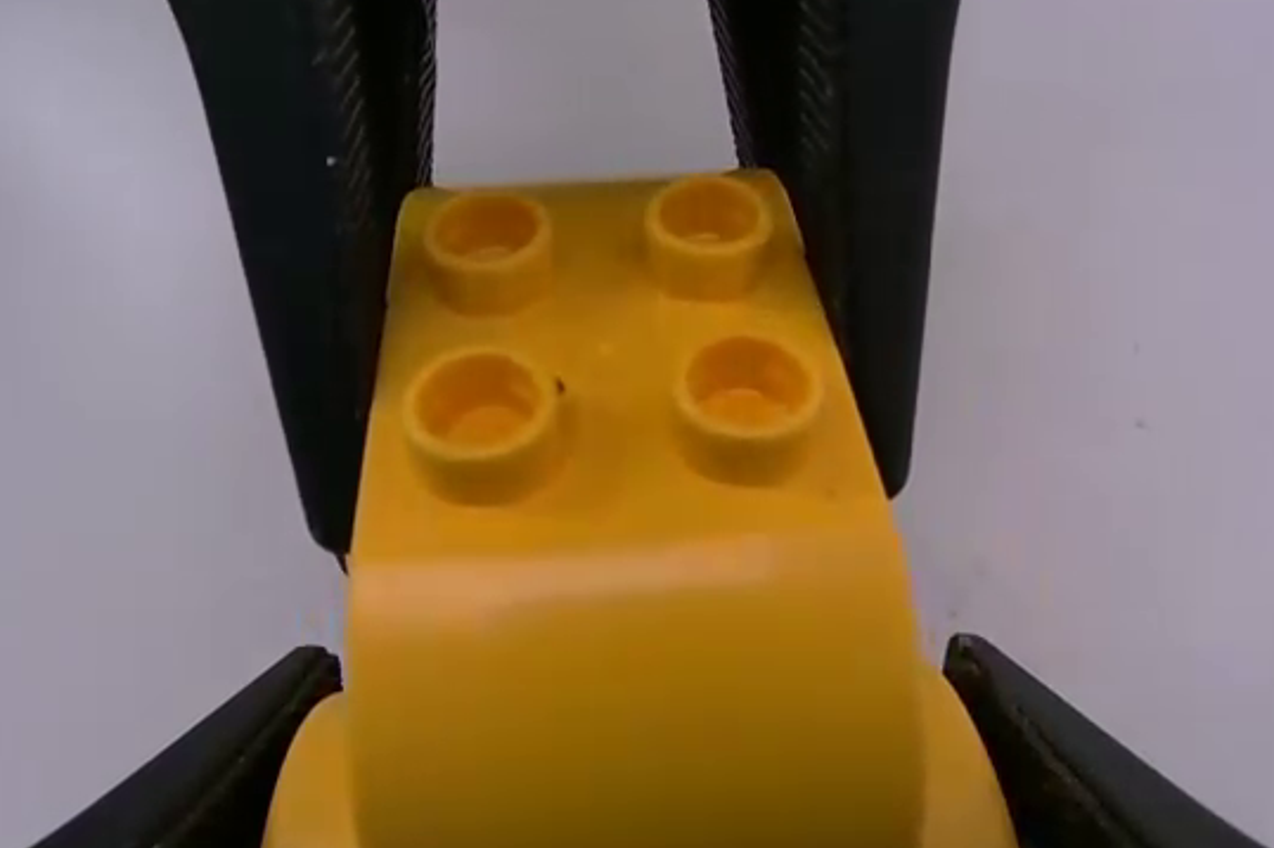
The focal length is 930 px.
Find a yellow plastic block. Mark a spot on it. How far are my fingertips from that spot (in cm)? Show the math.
Where the fingertips would meet: at (637, 695), depth ~ 9.5 cm
Yellow plastic block: at (631, 664), depth ~ 5.4 cm
Ahead = object depth - fingertip depth = 5.4 - 9.5 = -4.1 cm
Right of the fingertips ~ -0.1 cm
Down from the fingertips ~ -1.7 cm
Distance = sqrt(ahead**2 + right**2 + down**2) = sqrt((-4.1)**2 + (-0.1)**2 + (-1.7)**2) = 4.4 cm
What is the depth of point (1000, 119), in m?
0.191
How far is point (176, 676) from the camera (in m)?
0.111
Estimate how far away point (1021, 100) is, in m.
0.196
